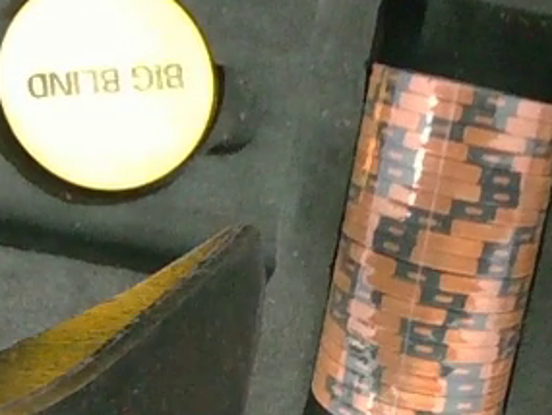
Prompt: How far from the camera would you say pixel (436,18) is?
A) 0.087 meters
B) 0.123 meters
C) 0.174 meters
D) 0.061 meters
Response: C

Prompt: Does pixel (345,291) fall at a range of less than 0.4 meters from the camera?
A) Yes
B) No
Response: A

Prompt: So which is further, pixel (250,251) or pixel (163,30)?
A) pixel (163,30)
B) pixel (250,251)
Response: A

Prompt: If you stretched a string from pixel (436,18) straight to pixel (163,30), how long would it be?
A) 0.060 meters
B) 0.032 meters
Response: A

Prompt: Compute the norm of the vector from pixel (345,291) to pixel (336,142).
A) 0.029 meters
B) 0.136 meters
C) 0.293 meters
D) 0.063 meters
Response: A

